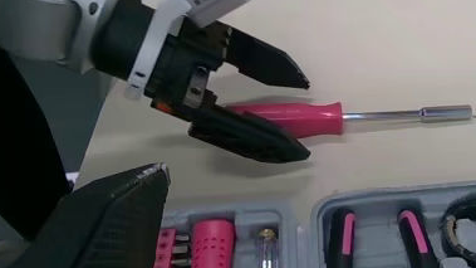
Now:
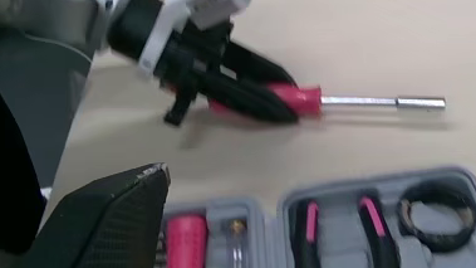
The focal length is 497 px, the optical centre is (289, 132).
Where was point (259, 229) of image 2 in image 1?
[291, 240]
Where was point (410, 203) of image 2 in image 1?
[455, 219]
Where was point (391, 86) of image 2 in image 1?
[434, 88]
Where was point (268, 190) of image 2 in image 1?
[300, 195]
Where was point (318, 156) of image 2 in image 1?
[355, 161]
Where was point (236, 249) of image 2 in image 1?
[266, 258]
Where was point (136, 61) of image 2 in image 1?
moved
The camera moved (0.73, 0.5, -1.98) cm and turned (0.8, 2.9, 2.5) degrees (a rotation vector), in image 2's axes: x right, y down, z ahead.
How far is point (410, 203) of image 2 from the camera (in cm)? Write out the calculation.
Match in image 1: (455, 219)
Lens distortion: small
Corrected for the turn = (455, 219) rotated by (-0.8, -2.9, -2.5) degrees = (432, 218)
Parallax in x = 432 − 410 = 22 px
Pixels from centre = 432 − 289 = 143 px
Depth = (focal length × move right − pixels from centre × move ahead) ÷ parallax = (497 × 0.73 − 143 × (-1.98)) ÷ 22 = (362.81 − (-283.14)) ÷ 22 = 645.95 ÷ 22 = 29.4 cm
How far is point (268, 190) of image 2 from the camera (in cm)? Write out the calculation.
Match in image 1: (300, 195)
Lens distortion: small
Corrected for the turn = (300, 195) rotated by (-0.8, -2.9, -2.5) degrees = (278, 202)
Parallax in y = 202 − 190 = 12 px
Pixels from centre = 202 − 132 = 70 px
Depth = (focal length × move down − pixels from centre × move ahead) ÷ parallax = (497 × 0.5 − 70 × (-1.98)) ÷ 12 = (248.5 − (-138.6)) ÷ 12 = 387.1 ÷ 12 = 32.3 cm
